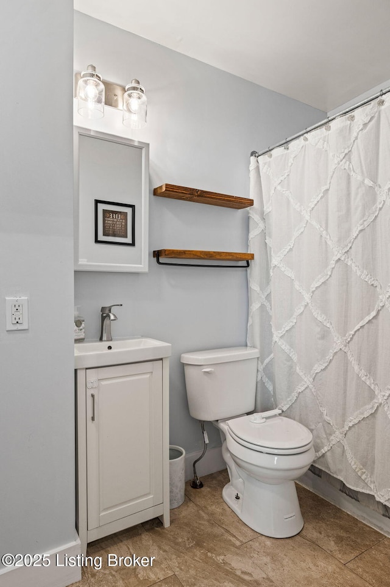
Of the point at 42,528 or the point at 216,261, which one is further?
the point at 216,261

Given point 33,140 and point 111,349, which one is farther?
point 111,349

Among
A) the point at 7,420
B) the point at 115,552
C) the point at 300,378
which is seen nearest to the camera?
the point at 7,420

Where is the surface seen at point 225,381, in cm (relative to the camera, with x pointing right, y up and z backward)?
(17, -50, -212)

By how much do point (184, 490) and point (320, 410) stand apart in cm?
86

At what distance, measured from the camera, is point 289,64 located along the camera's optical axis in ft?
7.45

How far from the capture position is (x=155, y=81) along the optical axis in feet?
6.87

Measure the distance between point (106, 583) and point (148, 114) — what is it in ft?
7.33

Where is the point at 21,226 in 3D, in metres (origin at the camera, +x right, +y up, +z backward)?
(-0.63, 0.24, -1.34)

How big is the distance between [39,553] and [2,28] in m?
1.92

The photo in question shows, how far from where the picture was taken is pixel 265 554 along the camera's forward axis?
160 cm

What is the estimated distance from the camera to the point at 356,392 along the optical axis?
5.88ft

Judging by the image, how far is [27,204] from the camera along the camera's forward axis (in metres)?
1.35

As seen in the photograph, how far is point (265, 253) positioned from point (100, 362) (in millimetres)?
1288

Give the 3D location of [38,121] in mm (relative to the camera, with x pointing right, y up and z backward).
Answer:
(-578, 634, -1363)

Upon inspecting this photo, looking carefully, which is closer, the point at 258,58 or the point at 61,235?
the point at 61,235

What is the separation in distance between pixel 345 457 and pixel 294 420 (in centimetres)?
32

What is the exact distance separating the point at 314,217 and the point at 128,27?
55.8 inches

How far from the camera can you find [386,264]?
1.67m

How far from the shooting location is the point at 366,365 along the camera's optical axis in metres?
1.75

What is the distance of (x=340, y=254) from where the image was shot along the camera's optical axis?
1853 millimetres

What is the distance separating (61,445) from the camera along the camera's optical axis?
1445 millimetres

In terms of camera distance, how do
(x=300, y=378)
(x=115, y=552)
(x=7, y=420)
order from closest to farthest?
(x=7, y=420), (x=115, y=552), (x=300, y=378)
